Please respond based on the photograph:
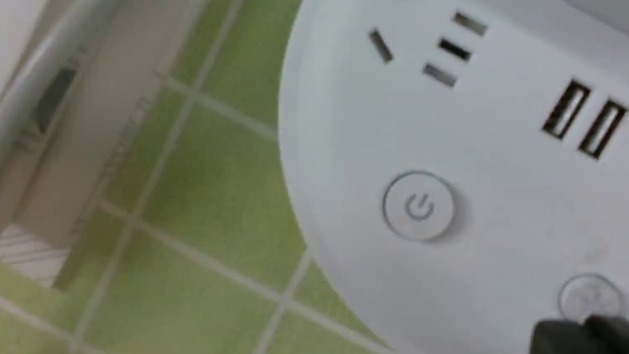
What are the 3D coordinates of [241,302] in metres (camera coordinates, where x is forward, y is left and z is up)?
(0.206, 0.020, -0.034)

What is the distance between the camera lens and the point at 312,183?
0.176m

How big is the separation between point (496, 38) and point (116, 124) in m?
0.099

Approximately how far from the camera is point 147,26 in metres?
0.198

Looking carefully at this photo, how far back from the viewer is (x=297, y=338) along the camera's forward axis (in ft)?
0.676

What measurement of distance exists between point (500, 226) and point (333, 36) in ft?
0.185

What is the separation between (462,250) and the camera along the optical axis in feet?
0.561

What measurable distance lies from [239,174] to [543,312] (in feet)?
0.275

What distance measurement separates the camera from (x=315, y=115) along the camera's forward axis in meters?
0.174

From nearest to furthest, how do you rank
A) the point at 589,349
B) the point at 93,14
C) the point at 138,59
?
the point at 589,349, the point at 93,14, the point at 138,59

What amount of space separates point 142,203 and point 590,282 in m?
0.115

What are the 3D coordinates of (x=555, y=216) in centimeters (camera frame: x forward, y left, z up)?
(16.9, -5.3, -0.9)

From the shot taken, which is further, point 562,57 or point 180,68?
point 180,68

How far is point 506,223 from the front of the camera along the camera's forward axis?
170 millimetres

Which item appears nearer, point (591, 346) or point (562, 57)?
point (591, 346)

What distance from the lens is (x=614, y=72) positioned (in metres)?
0.166

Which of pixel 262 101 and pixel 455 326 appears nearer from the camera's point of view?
pixel 455 326

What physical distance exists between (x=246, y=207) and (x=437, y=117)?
6.1 centimetres

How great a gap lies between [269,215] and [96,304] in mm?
55

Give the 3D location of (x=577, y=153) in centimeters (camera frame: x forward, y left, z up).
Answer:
(16.8, -5.7, 0.5)

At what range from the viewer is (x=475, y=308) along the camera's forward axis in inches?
6.79

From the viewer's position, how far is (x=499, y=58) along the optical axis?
16.7cm

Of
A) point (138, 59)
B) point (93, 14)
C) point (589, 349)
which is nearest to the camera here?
point (589, 349)
